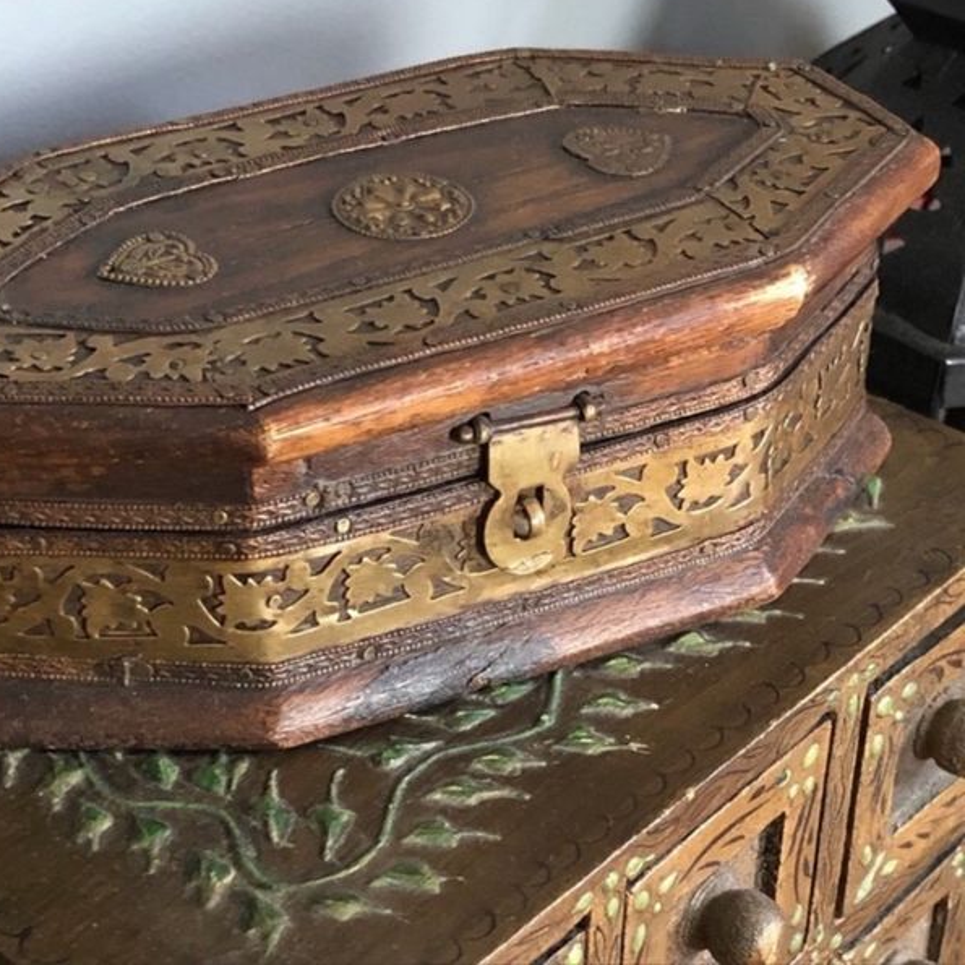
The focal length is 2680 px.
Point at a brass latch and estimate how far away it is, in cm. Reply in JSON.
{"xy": [529, 482], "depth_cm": 64.1}
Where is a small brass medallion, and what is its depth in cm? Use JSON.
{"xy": [403, 206], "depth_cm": 67.9}
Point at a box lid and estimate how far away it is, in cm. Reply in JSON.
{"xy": [362, 253], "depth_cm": 66.2}
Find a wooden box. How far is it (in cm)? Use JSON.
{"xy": [365, 391], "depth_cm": 60.4}
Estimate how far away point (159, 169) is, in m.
0.694
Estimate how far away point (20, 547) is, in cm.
62.2
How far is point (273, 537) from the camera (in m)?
0.618
